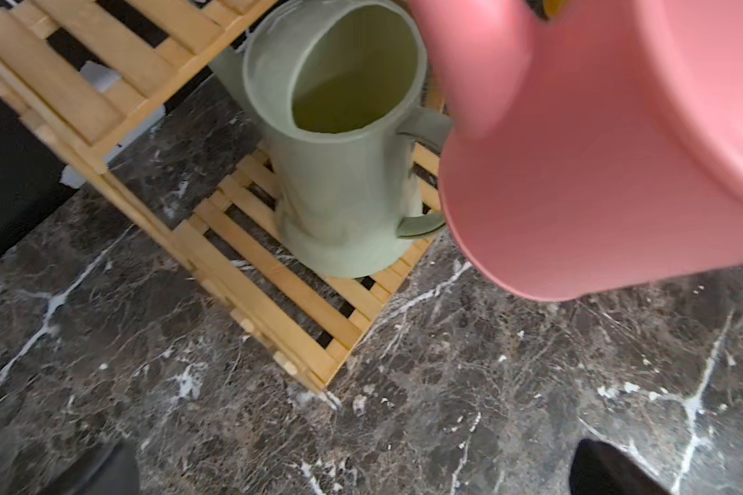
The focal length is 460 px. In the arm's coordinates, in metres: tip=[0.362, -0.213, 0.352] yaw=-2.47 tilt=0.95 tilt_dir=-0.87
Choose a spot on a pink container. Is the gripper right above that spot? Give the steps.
Pink container: at (729, 116)
Where the gripper would land: (370, 457)
Offset right in the image ≈ 0.077 m
Offset up in the image ≈ 0.056 m
Image right, in the arm's axes = (cos(yaw), sin(yaw)) = (cos(-2.47), sin(-2.47)) = (-0.783, -0.622)
Image up, in the arm's axes = (-sin(yaw), cos(yaw)) = (0.622, -0.783)
Move = offset right × image right + offset up × image up = 0.077 × (-0.783, -0.622) + 0.056 × (0.622, -0.783) = (-0.025, -0.092) m
Target = tip + move = (0.362, -0.213) + (-0.025, -0.092) = (0.337, -0.305) m
Length of the move = √((-0.025)² + (-0.092)²) = 0.095 m
Lined up (within 0.02 m)? 0.095 ≥ 0.02, so no
